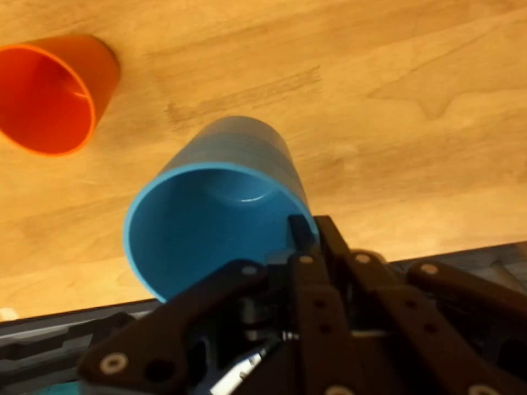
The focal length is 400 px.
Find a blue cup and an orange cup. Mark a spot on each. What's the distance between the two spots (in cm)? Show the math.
Blue cup: pixel (206, 218), depth ≈ 21.6 cm
Orange cup: pixel (48, 77), depth ≈ 32.5 cm
Gap across the image ≈ 17.5 cm
Depth gap = 32.5 - 21.6 = 10.9 cm
Straight-line distance = √(gap across the image² + depth gap²) = √(17.5² + 10.9²) = 20.6 cm
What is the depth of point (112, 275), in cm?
46.7
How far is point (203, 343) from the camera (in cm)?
9.8
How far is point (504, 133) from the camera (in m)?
0.333
